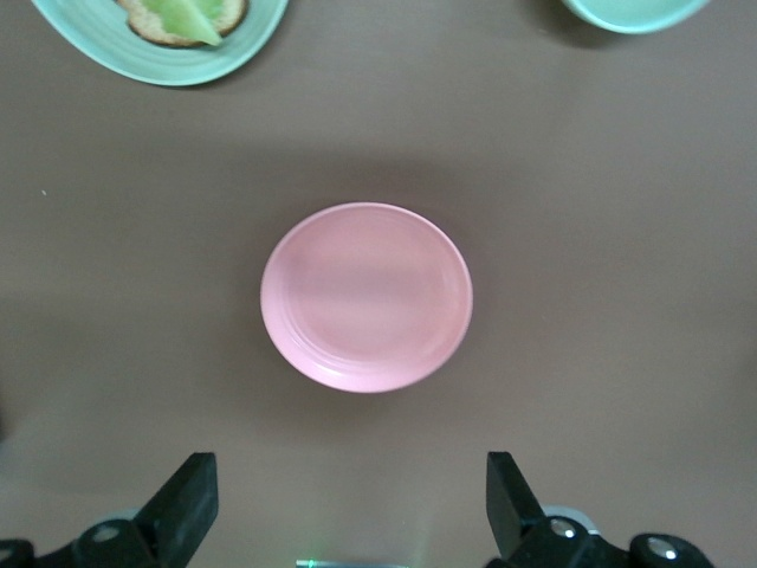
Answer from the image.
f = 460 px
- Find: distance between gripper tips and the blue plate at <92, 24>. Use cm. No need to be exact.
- 38 centimeters
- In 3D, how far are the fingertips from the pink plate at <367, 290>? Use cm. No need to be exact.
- 29 centimeters
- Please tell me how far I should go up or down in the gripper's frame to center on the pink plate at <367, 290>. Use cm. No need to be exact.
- up: 4 centimeters
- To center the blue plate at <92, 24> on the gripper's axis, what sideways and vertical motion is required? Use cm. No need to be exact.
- left: 21 centimeters, up: 24 centimeters
